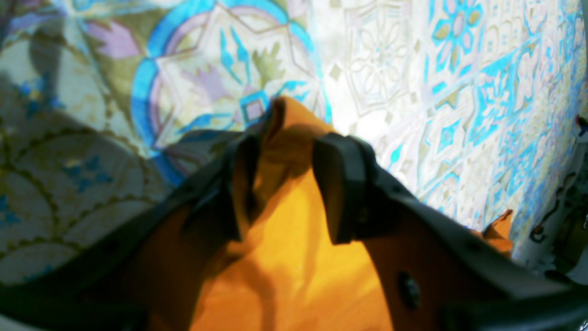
Looking at the point at (288, 276) and the point at (258, 114), what sits nearer the lens is the point at (258, 114).
The direct distance between the point at (288, 276) and the point at (178, 75) works out to 11 cm.
From where the picture was taken, the point at (230, 61) is about 10 cm away.
The point at (230, 61) lies at a distance from the point at (513, 291) of about 10 cm.
In camera coordinates, the point at (178, 75) has a depth of 9 cm.
